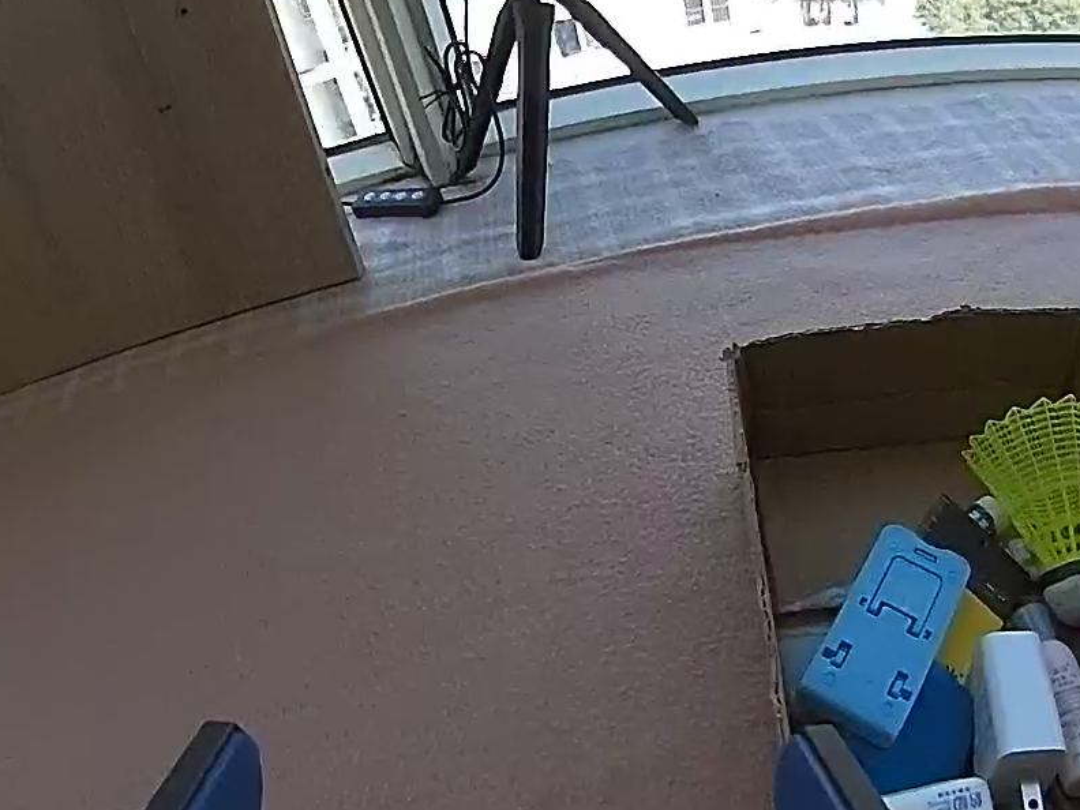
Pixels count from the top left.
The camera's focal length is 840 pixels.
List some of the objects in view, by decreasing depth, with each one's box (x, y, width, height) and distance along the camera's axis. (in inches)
black power strip: [349, 180, 96, 38], 22.3 in
blue plastic box: [798, 524, 172, 225], 9.8 in

